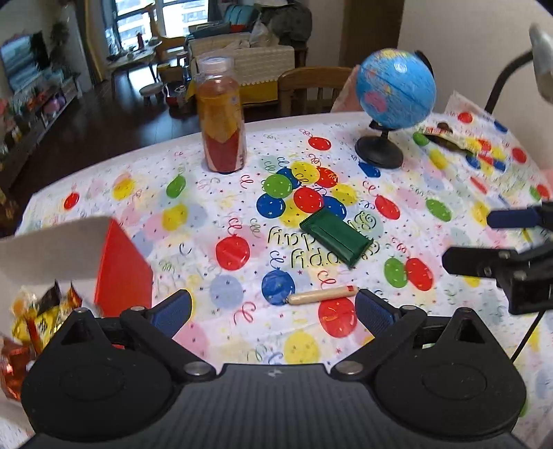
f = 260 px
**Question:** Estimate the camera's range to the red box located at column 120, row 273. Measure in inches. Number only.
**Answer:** 8.4

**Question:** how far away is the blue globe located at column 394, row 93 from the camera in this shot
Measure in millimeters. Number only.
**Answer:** 302

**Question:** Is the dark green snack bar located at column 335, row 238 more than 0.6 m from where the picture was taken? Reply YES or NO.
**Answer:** NO

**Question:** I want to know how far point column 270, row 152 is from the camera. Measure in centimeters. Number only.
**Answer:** 44.2

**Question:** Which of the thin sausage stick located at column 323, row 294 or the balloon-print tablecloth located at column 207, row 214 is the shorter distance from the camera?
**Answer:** thin sausage stick

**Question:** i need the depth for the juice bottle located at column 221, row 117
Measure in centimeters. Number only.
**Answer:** 33.2

